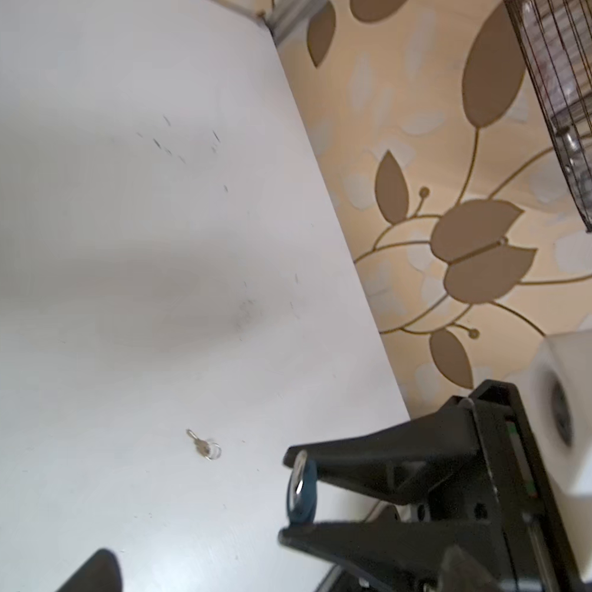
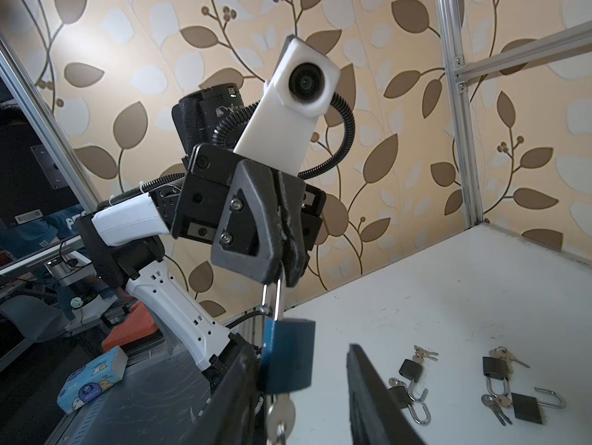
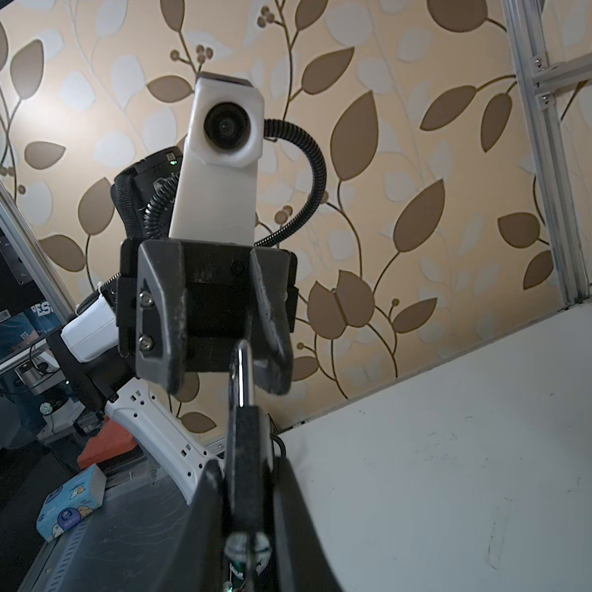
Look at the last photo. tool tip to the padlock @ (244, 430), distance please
~14 mm
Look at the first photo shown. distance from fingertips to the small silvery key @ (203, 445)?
~293 mm
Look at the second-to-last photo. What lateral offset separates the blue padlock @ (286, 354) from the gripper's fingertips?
Left by 5 mm
